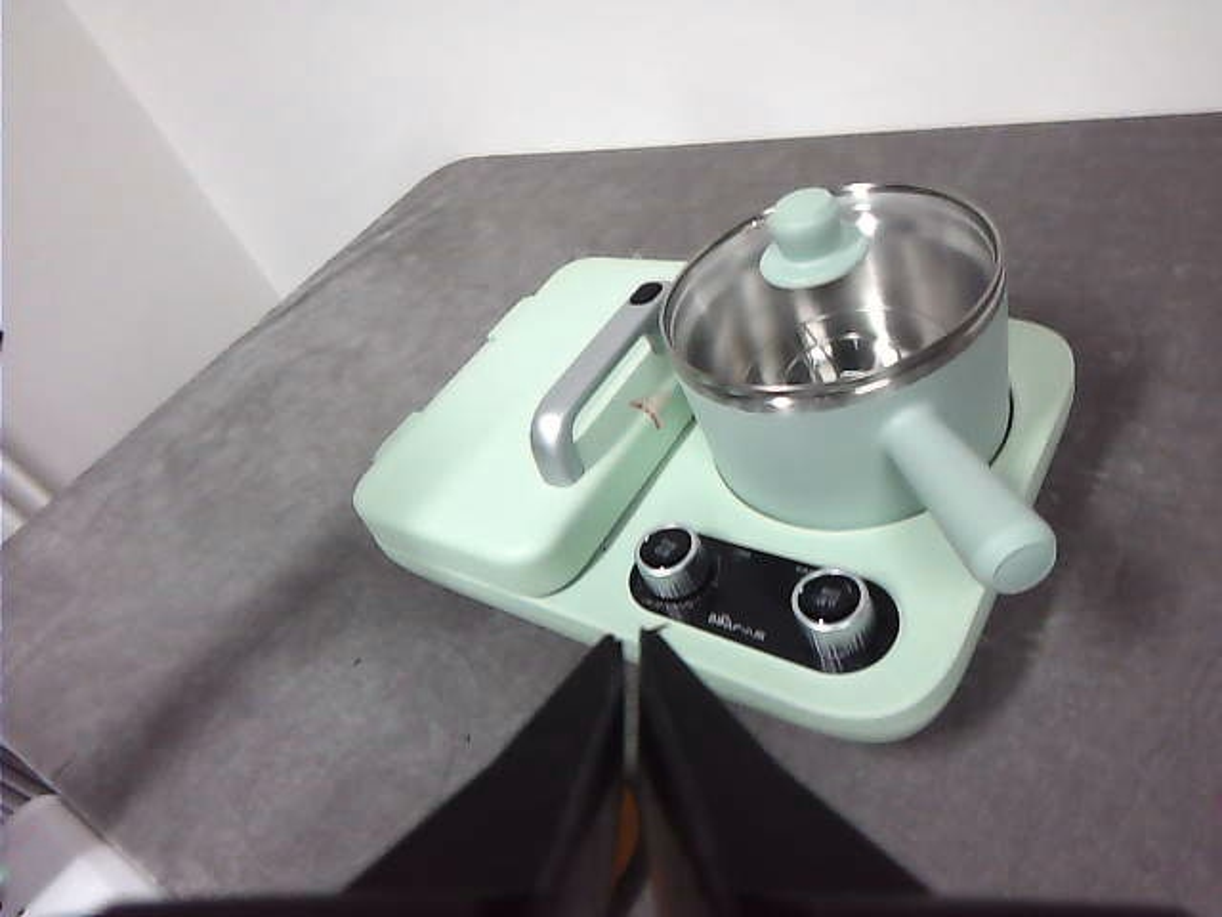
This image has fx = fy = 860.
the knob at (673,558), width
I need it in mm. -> 33 mm
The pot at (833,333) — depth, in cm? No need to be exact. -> 42 cm
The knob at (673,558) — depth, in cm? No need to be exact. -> 42 cm
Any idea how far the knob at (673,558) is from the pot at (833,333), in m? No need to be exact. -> 0.13 m
